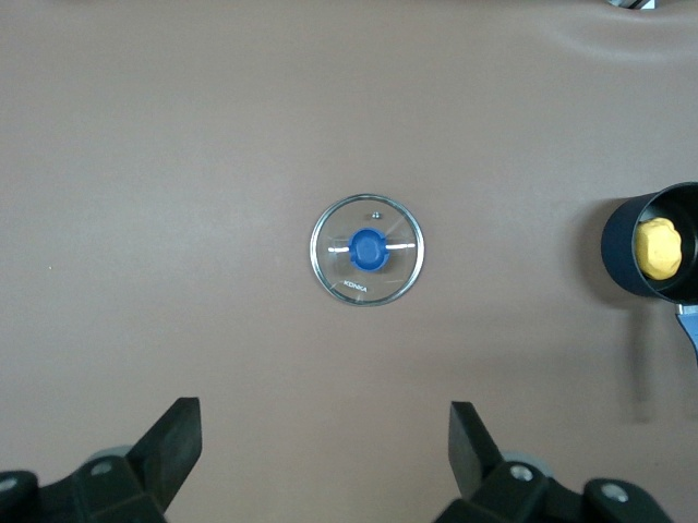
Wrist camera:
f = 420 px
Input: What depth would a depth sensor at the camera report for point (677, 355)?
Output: 0.660 m
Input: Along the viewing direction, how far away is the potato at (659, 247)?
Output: 0.605 m
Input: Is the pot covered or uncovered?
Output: Uncovered
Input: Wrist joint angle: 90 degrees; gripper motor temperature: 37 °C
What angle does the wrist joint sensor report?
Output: The wrist joint angle is 90 degrees.
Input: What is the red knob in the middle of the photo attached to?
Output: The knob is blue; it's on a glass lid.
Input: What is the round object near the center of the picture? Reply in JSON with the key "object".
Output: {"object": "glass lid"}
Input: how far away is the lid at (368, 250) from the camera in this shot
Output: 0.602 m
